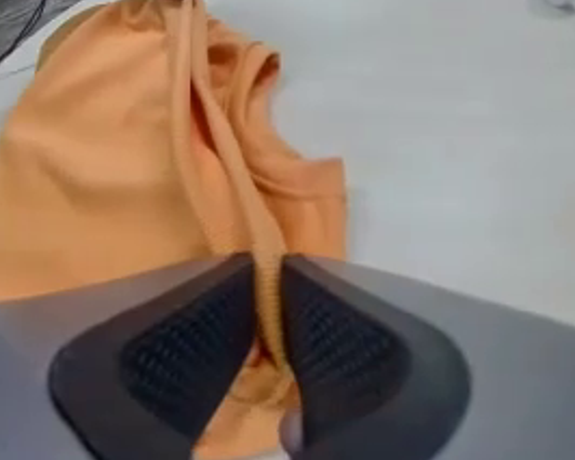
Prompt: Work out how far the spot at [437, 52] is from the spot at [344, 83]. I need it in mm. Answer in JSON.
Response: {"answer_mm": 105}

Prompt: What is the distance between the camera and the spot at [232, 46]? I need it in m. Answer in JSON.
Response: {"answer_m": 0.247}

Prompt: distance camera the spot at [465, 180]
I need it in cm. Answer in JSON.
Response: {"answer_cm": 21.4}

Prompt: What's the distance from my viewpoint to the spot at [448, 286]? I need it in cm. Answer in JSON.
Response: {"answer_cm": 19.1}

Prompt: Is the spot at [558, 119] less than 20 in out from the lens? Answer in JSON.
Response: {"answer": true}

